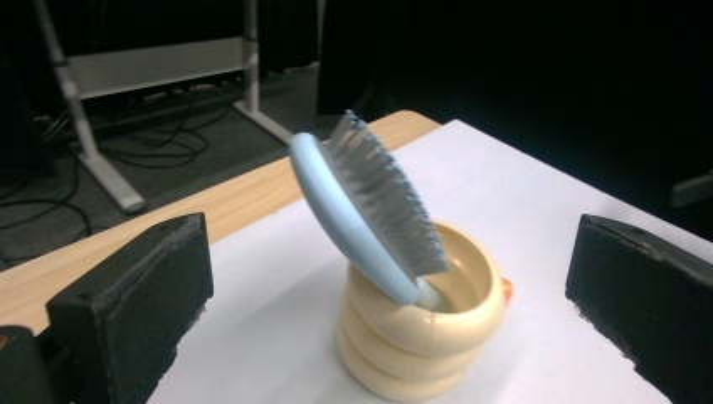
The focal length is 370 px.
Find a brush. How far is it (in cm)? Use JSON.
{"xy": [365, 204], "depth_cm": 14.0}
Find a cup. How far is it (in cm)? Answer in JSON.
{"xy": [409, 347], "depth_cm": 21.1}
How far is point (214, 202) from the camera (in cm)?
41.4
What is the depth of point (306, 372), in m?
0.265
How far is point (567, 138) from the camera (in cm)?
103.2
